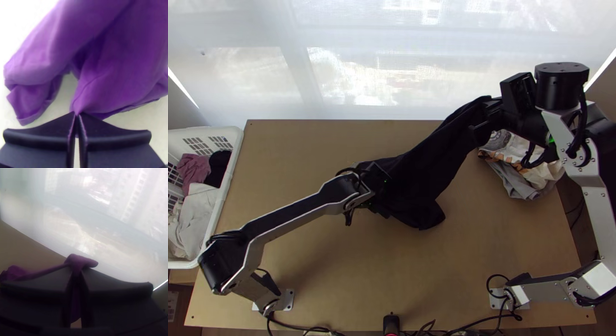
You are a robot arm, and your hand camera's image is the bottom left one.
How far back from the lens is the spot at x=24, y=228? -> 966 mm
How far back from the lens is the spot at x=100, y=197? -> 523 mm
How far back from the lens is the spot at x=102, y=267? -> 870 mm
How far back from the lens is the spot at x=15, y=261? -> 509 mm
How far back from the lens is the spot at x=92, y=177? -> 460 mm
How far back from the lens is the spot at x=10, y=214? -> 923 mm
